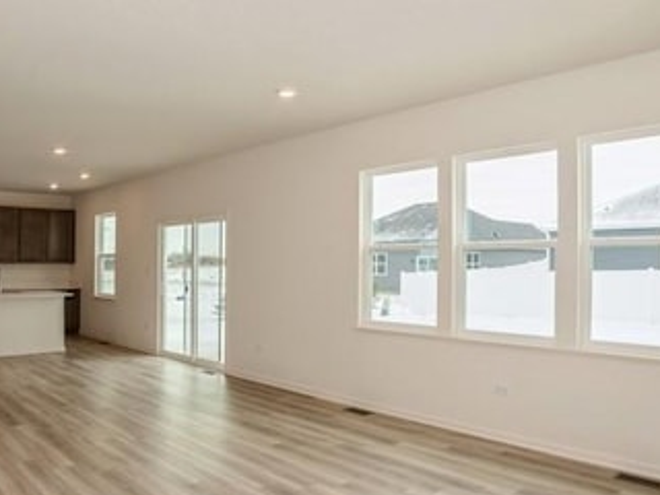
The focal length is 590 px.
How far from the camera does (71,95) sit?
4.75 metres

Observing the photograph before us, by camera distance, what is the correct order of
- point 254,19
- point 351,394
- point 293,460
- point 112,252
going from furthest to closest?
point 112,252 → point 351,394 → point 293,460 → point 254,19

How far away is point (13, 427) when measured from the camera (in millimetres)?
4697

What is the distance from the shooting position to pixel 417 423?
16.7 feet

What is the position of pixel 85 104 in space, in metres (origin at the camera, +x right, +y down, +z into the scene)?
(-2.12, -1.22, 5.00)

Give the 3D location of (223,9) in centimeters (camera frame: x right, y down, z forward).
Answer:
(-59, -128, 321)

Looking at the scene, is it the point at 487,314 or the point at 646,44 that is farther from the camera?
the point at 487,314

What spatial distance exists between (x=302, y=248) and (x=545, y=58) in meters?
3.11

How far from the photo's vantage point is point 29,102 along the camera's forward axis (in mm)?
4880

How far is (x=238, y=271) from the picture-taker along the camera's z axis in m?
7.20

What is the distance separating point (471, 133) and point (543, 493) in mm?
2779

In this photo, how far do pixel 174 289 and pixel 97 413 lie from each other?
358 centimetres

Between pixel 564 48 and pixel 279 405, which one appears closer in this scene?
pixel 564 48

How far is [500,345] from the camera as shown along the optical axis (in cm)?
467

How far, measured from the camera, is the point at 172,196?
27.8ft

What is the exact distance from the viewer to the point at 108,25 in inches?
134

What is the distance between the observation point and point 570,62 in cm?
420

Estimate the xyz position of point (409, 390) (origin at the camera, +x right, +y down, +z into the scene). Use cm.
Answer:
(69, 129, 525)

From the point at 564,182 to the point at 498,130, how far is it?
0.68m

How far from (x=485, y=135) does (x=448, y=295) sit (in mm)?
1345

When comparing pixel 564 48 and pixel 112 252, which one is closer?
pixel 564 48

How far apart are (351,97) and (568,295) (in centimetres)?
230

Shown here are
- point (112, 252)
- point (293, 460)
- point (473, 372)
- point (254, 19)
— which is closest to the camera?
point (254, 19)
